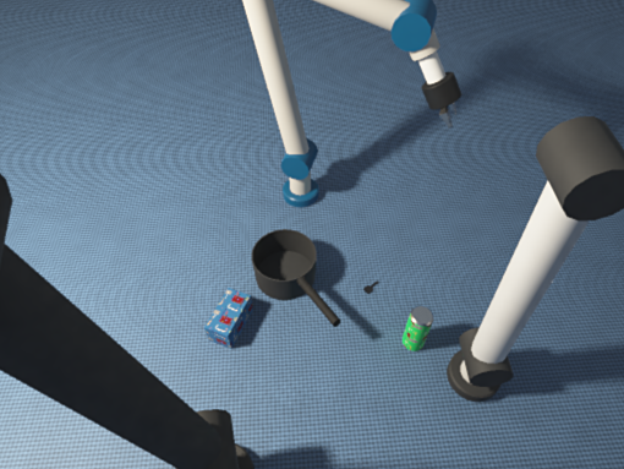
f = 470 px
Depth difference? the pot seen at (286, 263) vs. the box seen at (229, 317). In mm, please.
=> The distance from the camera to the pot seen at (286, 263) exceeds that to the box seen at (229, 317) by 181 mm.
which is nearer, the can seen at (417, 328) or the point at (290, 260)
=> Depth-wise, of the can seen at (417, 328) and the point at (290, 260), the nearer is the can seen at (417, 328).
Quick one: the point at (156, 320) or the point at (234, 423), which is farther out from the camera?
=> Of the point at (234, 423) and the point at (156, 320), the one with the larger depth is the point at (156, 320).
Please determine how far apart the can seen at (417, 328) and the box seen at (229, 317) are. In mm, please.
=> The distance separating the can seen at (417, 328) and the box seen at (229, 317) is roughly 446 mm.
Estimate depth: the point at (601, 423). In mm, please.
=> From the lens, the point at (601, 423) is about 1051 mm away.
